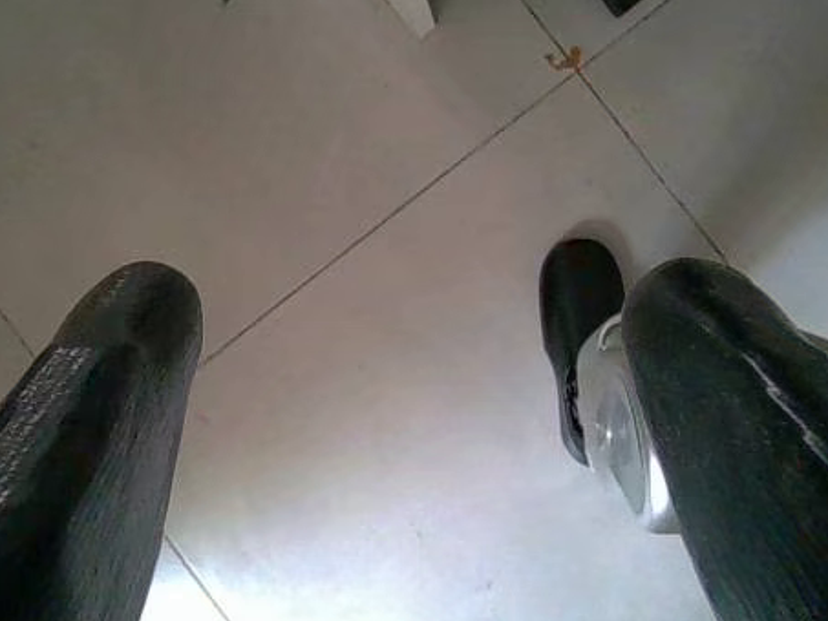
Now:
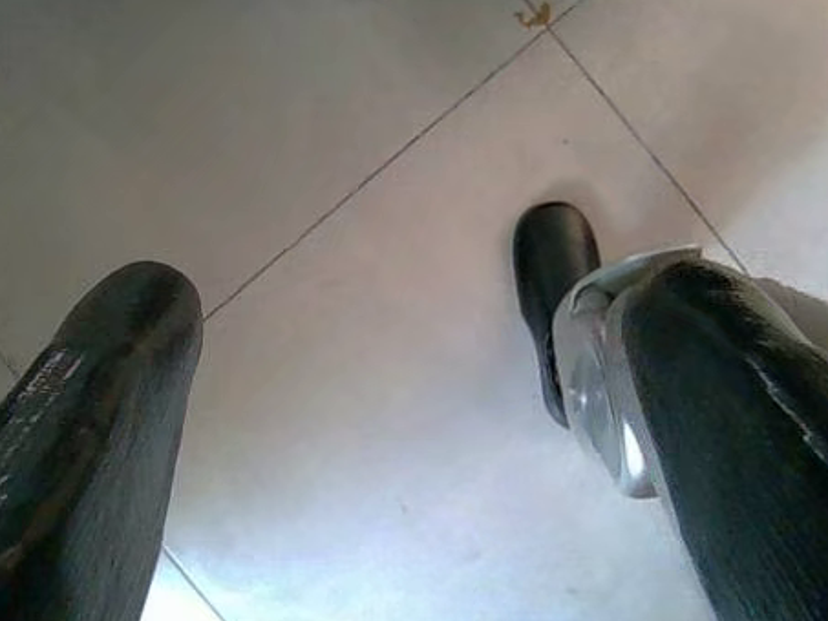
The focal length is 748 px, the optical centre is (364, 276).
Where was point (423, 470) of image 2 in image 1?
[438, 497]
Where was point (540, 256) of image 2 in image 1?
[566, 293]
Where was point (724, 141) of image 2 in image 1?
[749, 187]
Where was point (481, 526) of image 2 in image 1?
[494, 557]
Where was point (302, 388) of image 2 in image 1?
[324, 410]
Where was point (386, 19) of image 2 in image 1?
[421, 58]
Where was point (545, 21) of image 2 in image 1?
[575, 64]
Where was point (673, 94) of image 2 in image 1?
[699, 139]
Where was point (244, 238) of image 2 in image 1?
[275, 262]
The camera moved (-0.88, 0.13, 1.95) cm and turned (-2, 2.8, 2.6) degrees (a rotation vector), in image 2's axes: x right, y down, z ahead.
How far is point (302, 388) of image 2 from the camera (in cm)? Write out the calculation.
Match in image 1: (324, 410)
Lens distortion: small
With the camera's turn undone = (324, 410) rotated by (2, -2.8, -2.6) degrees = (293, 386)
Disparity in x = 293 - 302 = -9 px, too small to triangulate
Estimated depth ≈ 64.2 cm
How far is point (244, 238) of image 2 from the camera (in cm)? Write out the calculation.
Match in image 1: (275, 262)
Lens distortion: small
With the camera's turn undone = (275, 262) rotated by (2, -2.8, -2.6) degrees = (236, 241)
Disparity in x = 236 - 244 = -8 px, too small to triangulate
Estimated depth ≈ 63.3 cm
